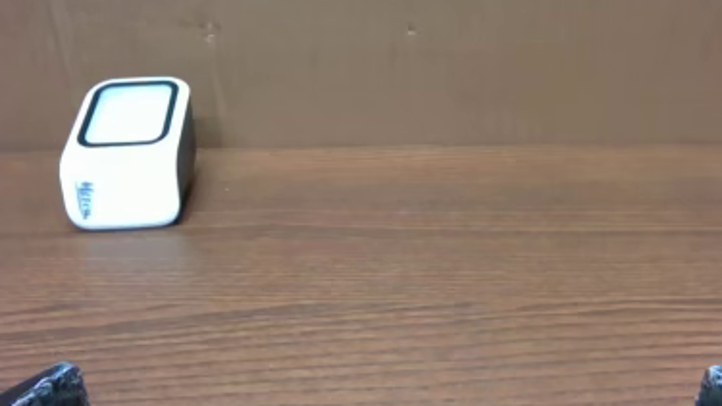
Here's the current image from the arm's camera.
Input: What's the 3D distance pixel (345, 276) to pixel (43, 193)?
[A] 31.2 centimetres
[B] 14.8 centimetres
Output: A
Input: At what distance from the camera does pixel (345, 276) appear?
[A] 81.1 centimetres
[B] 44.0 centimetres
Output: B
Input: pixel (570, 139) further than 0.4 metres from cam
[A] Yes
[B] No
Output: A
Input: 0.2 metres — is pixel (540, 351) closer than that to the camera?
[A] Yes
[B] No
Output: B
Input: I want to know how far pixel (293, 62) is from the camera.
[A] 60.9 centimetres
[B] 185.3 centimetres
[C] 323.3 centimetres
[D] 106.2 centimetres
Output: A
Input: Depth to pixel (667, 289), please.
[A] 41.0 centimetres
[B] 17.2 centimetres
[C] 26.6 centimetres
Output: A
